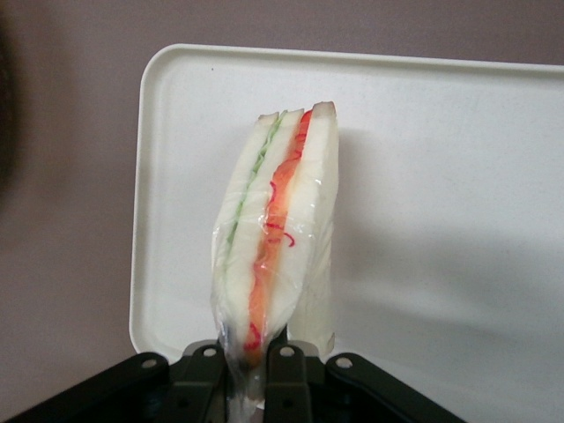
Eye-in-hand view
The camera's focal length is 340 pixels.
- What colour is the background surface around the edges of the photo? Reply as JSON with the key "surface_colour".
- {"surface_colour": "greyish brown"}
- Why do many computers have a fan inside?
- A fan moves air through the computer to keep its parts from overheating.
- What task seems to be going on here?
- Picking up or placing a wrapped sandwich
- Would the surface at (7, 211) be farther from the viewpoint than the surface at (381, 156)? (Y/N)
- Y
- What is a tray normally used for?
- A tray is normally used for holding or carrying food and other items.
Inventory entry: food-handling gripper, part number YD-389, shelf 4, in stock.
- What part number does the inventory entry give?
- YD-389
